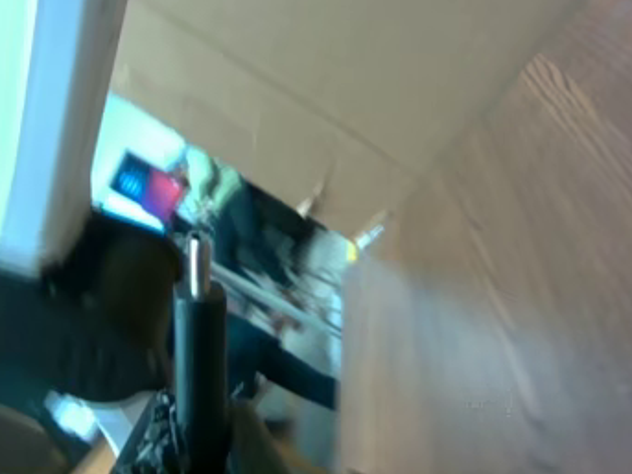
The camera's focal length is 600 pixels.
Question: Which is the closer of the two, the point at column 185, row 412 or the point at column 8, row 345?
Answer: the point at column 185, row 412

Question: Estimate depth: the point at column 479, row 111.
Answer: 834 mm

Question: Now find how far the point at column 8, row 345 is from the point at column 479, row 111.
Answer: 696 mm

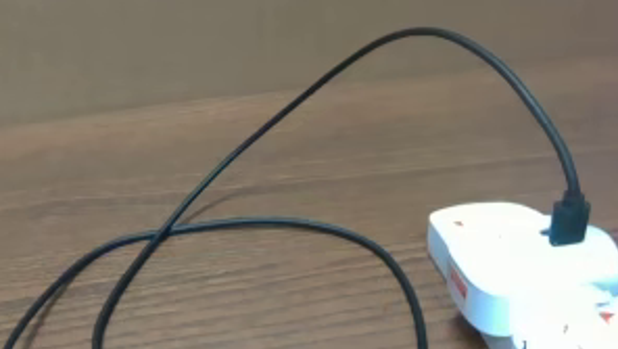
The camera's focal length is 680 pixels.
Question: Which is the closer of the two, the point at column 445, row 264 or the point at column 449, row 11?
Answer: the point at column 445, row 264

Question: Estimate depth: the point at column 485, row 337.
Answer: 346 mm

Question: Now find how far the point at column 76, row 331 is from the point at column 452, row 233.
Answer: 212 mm

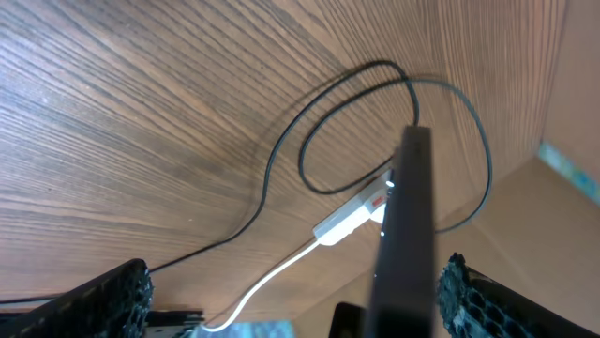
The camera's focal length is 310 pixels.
Question: Which is the closer of the two, the point at column 282, row 243 or the point at column 217, row 67?
Answer: the point at column 217, row 67

Question: Estimate depth: the point at column 361, row 21.
Answer: 275 mm

Question: Now find how far the point at column 450, row 154 is from the point at column 217, row 67.
Answer: 454 mm

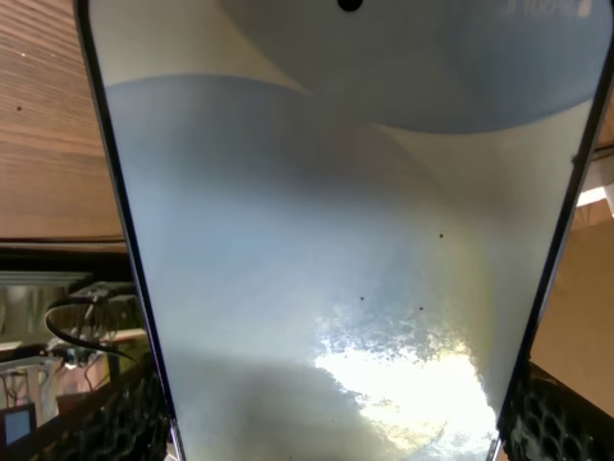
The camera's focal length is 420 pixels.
Question: Estimate depth: the point at column 454, row 419.
Answer: 86 mm

Question: Now find how far the point at column 177, row 313 is from the point at column 449, row 325.
Answer: 51 mm

